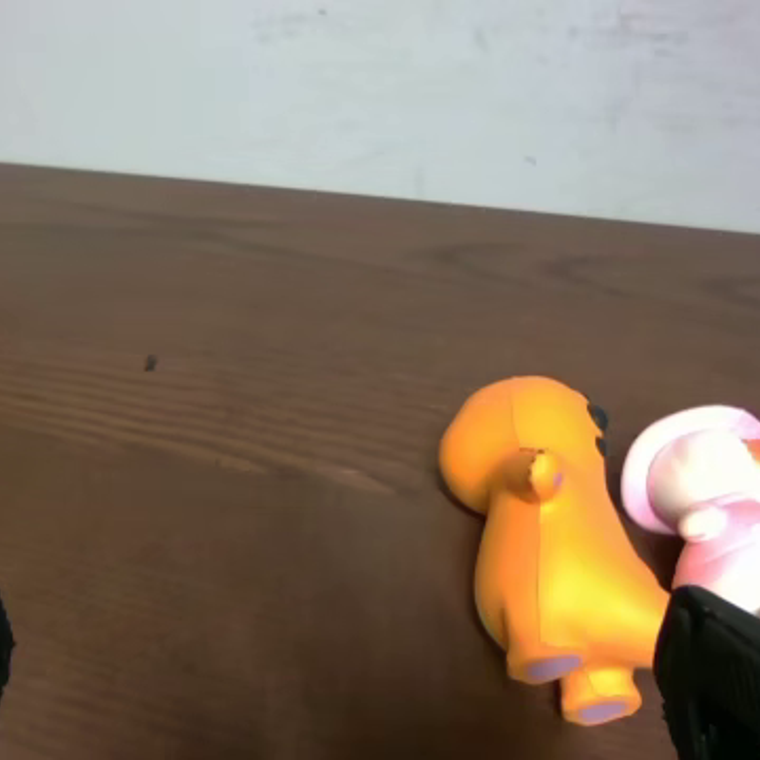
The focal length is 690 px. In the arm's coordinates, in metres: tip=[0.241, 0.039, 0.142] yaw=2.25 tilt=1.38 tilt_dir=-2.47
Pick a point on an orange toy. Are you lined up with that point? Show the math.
Orange toy: pixel (573, 600)
Where the gripper would land if it went straight down: below the picture
Error right in the picture ≈ 0.085 m
Error up in the picture ≈ 0.079 m
Picture right, in the arm's axes = (cos(yaw), sin(yaw)) = (cos(2.25), sin(2.25)) = (-0.628, 0.778)
Picture up, in the arm's axes = (-sin(yaw), cos(yaw)) = (-0.778, -0.628)
Move = error right × picture right + error up × picture up = 0.085 × (-0.628, 0.778) + 0.079 × (-0.778, -0.628) = (-0.115, 0.017) m
Target = tip + move = (0.241, 0.039) + (-0.115, 0.017) = (0.126, 0.056) m
Distance to move = √((-0.115)² + 0.017²) = 0.116 m
Lined up (within 0.02 m)? 0.116 ≥ 0.02, so no
